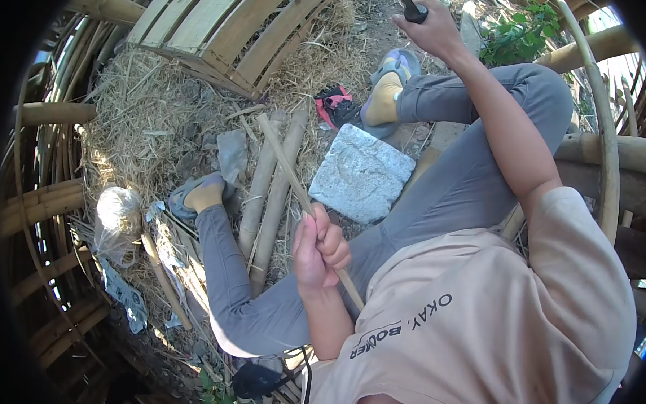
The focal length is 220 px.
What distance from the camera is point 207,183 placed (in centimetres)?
59.7

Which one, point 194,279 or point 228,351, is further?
point 194,279

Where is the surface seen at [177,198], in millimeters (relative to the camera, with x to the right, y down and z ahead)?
(-474, -15, 611)

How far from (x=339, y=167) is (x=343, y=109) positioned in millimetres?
169

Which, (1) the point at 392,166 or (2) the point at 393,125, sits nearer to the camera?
(1) the point at 392,166

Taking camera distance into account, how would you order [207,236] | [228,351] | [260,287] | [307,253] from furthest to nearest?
[260,287], [207,236], [228,351], [307,253]

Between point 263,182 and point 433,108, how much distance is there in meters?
0.450

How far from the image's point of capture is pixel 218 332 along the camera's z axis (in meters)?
0.416

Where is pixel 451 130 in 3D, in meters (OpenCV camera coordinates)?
(0.357, -0.206, 0.525)

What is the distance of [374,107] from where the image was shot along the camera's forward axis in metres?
0.485

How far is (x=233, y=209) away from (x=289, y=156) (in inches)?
10.62

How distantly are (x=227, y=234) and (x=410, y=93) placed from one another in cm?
56.5

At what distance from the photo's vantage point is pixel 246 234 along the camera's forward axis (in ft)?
1.965

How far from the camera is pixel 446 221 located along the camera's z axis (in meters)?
0.327

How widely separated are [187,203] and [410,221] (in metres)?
0.623

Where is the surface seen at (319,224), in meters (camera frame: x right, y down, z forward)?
(-0.005, 0.028, 0.270)

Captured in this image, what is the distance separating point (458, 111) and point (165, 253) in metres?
0.981

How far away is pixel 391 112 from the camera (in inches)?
17.88

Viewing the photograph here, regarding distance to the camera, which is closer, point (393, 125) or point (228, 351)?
point (228, 351)

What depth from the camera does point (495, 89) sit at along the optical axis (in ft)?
0.640

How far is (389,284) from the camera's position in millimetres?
316

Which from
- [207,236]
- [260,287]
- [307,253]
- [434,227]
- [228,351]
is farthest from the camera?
[260,287]

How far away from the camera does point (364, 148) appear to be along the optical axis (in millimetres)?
491
